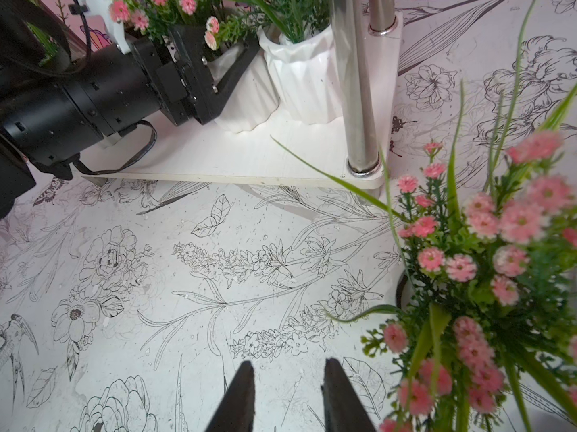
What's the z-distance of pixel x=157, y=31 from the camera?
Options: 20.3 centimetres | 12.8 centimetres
20.3 centimetres
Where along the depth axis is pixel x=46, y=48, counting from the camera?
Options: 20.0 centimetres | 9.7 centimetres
20.0 centimetres
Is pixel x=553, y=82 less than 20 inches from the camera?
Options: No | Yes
Yes
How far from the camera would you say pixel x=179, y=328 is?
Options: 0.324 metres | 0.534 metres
0.324 metres
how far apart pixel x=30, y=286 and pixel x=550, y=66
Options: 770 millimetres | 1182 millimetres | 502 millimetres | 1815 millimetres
770 millimetres
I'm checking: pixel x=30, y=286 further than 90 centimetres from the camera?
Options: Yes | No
No
